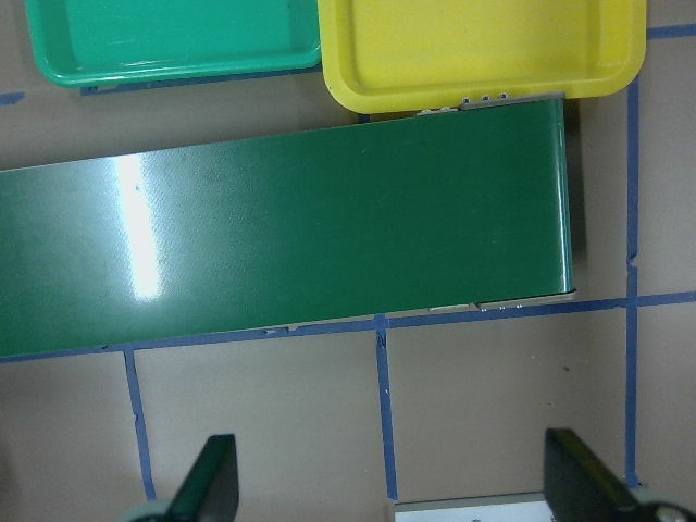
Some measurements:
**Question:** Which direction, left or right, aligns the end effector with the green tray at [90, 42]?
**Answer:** left

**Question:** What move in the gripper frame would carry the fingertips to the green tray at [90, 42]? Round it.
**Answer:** left by 0.24 meters; up by 0.22 meters; forward by 0.31 meters

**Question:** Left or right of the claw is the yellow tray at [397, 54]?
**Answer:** right

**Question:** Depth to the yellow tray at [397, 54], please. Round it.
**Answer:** 0.44 meters

